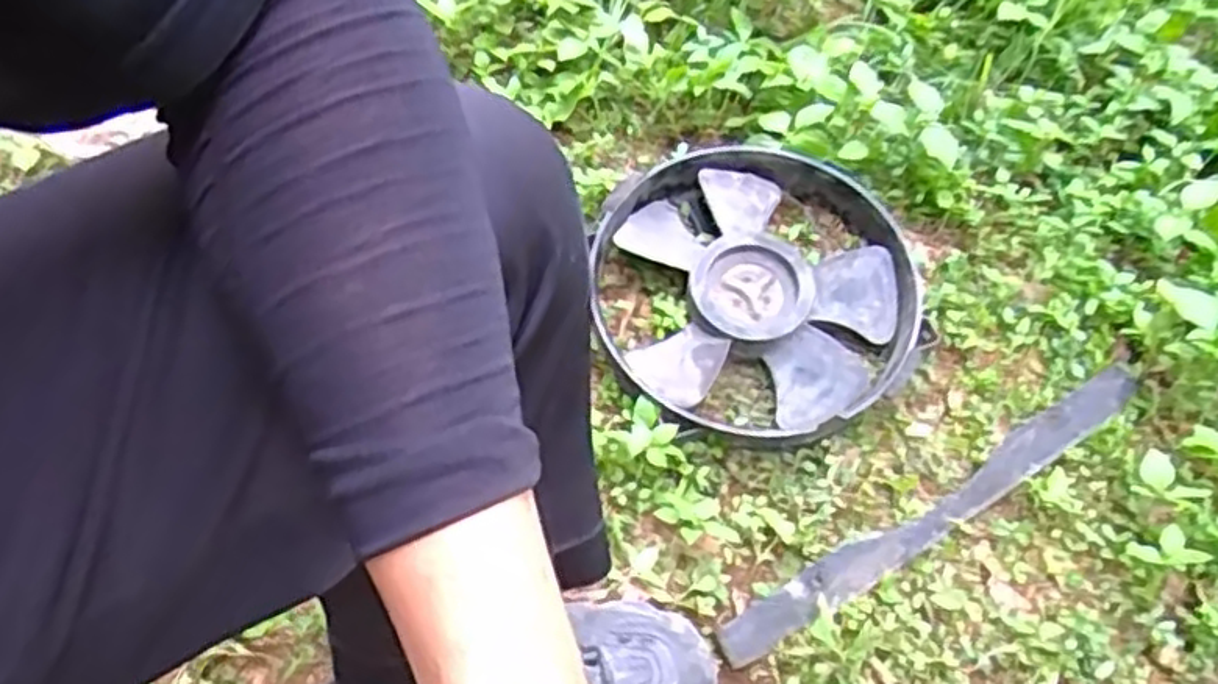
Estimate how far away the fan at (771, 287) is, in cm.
86.8
